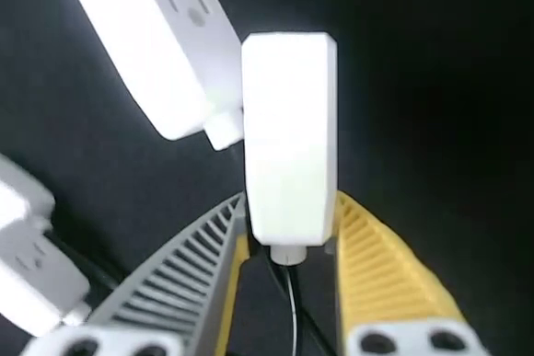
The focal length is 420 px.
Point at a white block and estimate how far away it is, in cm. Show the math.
Pixel: (289, 72)
Edges: (289, 33), (289, 245)
Size in pixels = 245 - 33 = 212 px
Actual size ≈ 5.1 cm
Distance = focal length · actual size / size in pixels = 420 · 5.1 / 212 = 10.1 cm
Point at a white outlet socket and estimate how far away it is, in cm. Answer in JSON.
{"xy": [43, 288], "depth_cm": 17.9}
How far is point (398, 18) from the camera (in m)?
0.161
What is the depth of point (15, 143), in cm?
22.7
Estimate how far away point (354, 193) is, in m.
0.168
